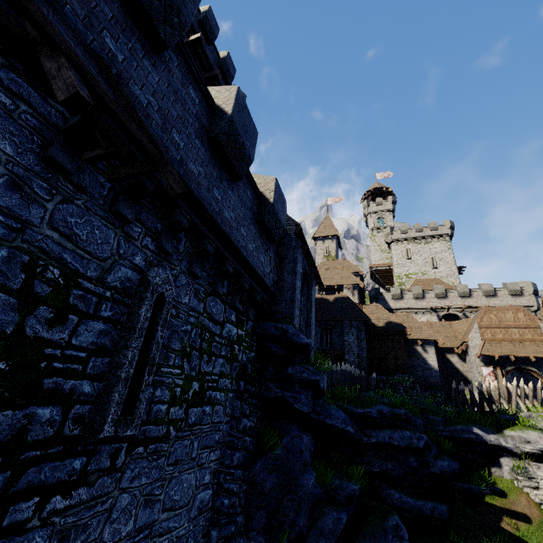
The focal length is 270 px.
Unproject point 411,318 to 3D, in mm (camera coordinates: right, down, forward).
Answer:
(14489, 4859, 28016)

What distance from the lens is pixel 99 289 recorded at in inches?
150

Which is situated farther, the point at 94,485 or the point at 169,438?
the point at 169,438

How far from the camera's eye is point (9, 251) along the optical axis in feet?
9.44

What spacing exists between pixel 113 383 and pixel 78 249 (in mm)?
1919

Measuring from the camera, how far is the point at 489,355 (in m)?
23.7

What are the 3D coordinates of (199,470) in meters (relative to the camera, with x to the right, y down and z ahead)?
(-1.50, 4.15, 5.66)

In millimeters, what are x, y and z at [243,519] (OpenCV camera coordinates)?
(-713, 6223, 6809)

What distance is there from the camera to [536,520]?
12.5 meters

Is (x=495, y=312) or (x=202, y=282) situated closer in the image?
(x=202, y=282)

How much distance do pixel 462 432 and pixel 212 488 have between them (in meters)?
14.8

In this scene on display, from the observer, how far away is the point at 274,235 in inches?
363

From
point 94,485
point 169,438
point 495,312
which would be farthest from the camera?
point 495,312

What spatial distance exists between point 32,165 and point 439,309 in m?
46.5

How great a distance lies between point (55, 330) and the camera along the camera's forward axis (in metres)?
3.24

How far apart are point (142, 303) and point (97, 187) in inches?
72.0

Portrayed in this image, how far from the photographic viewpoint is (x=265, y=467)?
776 cm

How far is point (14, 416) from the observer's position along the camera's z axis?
9.27 feet

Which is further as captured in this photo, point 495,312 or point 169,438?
point 495,312

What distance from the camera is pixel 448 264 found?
47719mm

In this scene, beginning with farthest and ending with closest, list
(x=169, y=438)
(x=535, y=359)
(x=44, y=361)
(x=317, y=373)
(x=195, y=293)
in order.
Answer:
(x=535, y=359)
(x=317, y=373)
(x=195, y=293)
(x=169, y=438)
(x=44, y=361)

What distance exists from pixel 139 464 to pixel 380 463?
1082 centimetres

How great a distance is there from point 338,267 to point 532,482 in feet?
78.2
